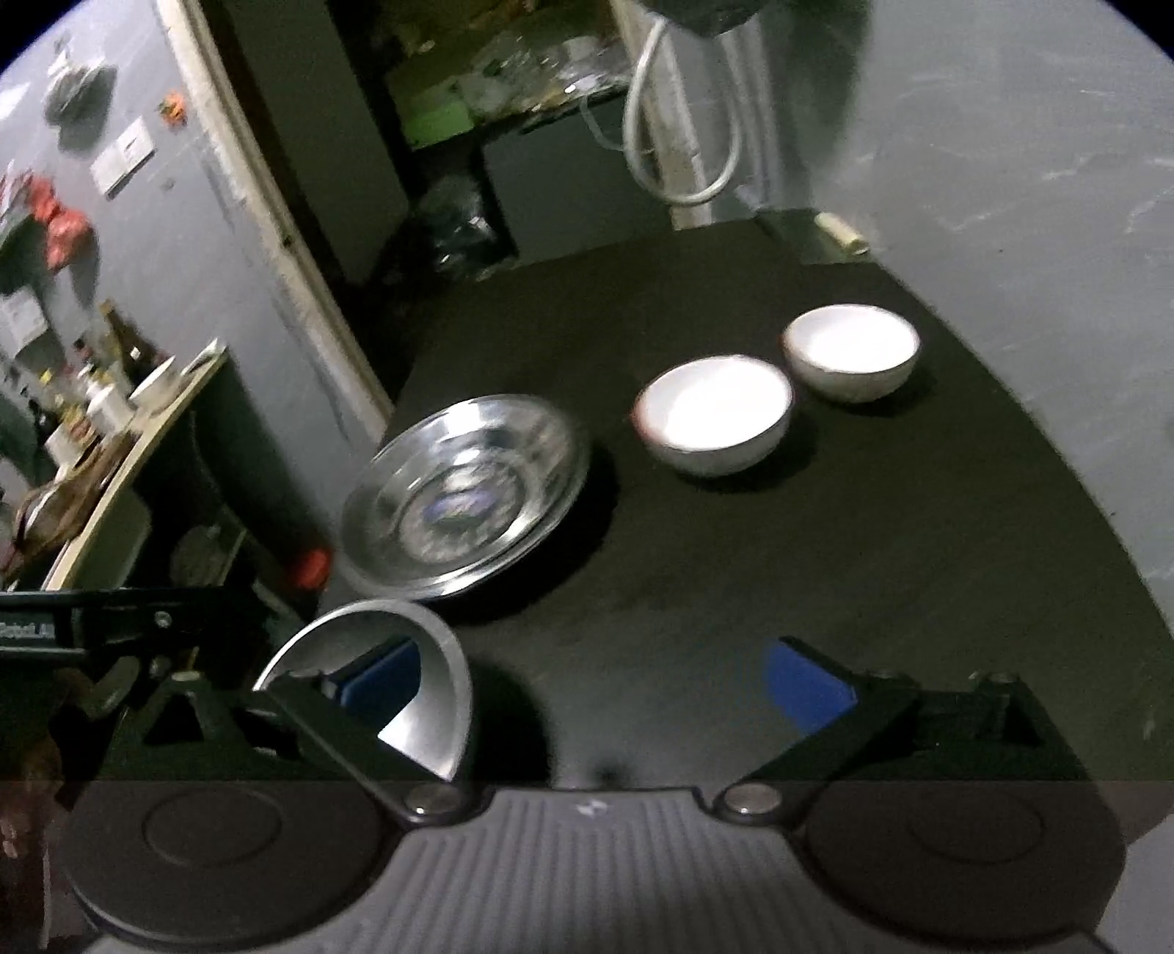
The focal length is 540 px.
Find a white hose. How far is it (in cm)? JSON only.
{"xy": [637, 170], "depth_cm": 65.5}
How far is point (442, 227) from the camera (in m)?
1.64
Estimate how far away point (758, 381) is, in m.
0.30
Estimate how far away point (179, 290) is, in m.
0.79
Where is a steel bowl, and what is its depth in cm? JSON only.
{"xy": [475, 485], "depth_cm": 34.0}
